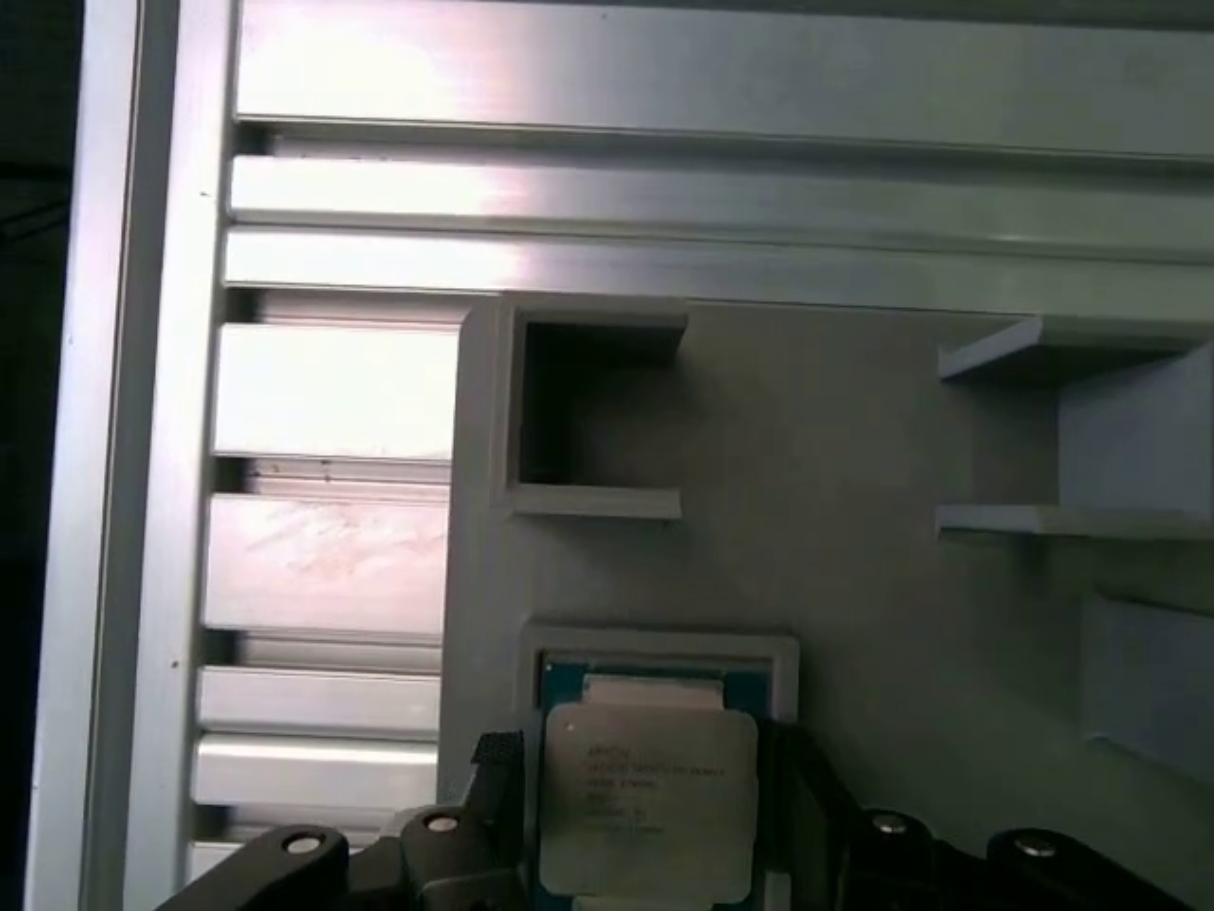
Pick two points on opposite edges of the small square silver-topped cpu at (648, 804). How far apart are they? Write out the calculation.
Physical size ≈ 4.3 cm
Endpoints: (542, 799), (756, 810)
Size in the image = sqrt((756 - 542)^2 + (810 - 799)^2) = 214 px
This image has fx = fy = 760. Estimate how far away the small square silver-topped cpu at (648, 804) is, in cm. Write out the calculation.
Depth = focal length * physical size / size in the image = 760 * 4.3 / 214 = 15.3 cm
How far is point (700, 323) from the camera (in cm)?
17.0
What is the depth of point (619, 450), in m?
0.168
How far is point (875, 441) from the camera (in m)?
0.168
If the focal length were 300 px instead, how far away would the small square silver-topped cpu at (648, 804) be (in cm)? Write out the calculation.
Depth = focal length * physical size / size in the image = 300 * 4.3 / 214 = 6.0 cm
